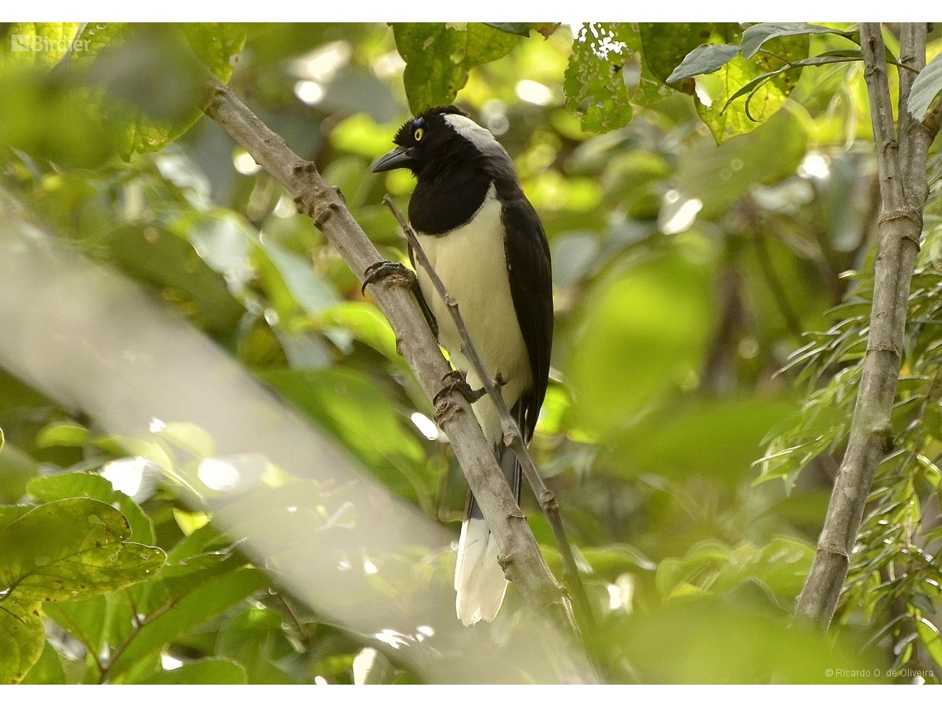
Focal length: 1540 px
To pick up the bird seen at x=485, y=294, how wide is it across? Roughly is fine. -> 77 mm
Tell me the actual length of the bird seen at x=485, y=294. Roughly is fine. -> 315 mm
